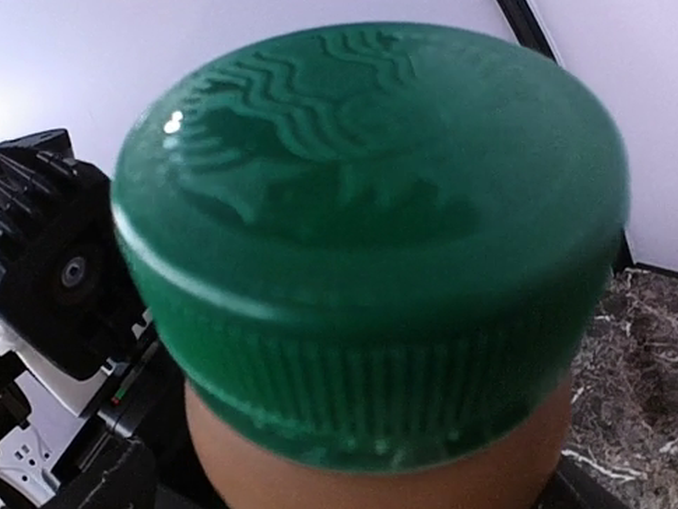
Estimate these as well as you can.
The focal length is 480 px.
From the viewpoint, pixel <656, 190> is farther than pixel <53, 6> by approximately ten centimetres.
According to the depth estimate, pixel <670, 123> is forty-nine centimetres from the camera.
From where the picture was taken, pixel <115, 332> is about fifteen centimetres away.
